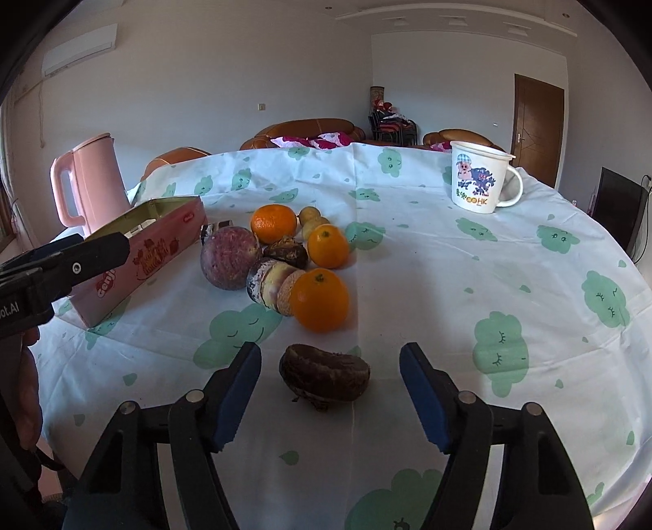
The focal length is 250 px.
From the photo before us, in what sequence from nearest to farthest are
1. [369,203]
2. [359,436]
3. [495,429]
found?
1. [495,429]
2. [359,436]
3. [369,203]

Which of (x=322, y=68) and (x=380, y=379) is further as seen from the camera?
(x=322, y=68)

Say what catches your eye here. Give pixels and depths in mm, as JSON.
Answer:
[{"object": "dark brown wrinkled fruit", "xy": [325, 376], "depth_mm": 96}, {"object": "white cartoon mug", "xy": [479, 177], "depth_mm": 281}, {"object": "round purple fruit", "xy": [229, 257], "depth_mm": 167}]

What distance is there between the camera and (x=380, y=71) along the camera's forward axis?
3.317 m

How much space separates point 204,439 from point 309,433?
61 millimetres

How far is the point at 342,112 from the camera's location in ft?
10.929

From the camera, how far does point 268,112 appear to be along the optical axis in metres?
2.494

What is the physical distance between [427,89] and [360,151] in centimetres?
429.4

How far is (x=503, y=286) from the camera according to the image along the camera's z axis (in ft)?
0.583

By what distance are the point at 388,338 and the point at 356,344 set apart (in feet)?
0.065

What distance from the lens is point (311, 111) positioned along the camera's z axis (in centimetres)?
292.4

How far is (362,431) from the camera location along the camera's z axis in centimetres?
10.0

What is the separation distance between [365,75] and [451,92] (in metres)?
1.551

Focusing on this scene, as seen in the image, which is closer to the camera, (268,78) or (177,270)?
(177,270)

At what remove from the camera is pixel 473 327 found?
5.76 inches

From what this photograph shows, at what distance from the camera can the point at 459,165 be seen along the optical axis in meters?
0.295

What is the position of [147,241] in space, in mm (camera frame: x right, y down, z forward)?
(-189, -41, 209)

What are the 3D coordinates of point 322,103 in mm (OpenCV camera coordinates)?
(-91, -2597, 2996)
